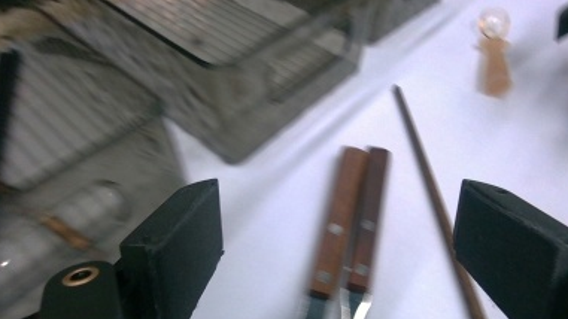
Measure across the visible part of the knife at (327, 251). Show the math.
Real span ~ 1.3 cm
Opposite edges: (318, 249), (343, 255)
Span in the image = sqrt((343 - 318)**2 + (255 - 249)**2) = 26 px
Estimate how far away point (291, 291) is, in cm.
17.0
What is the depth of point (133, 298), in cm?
6.5
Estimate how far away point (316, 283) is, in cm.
16.2
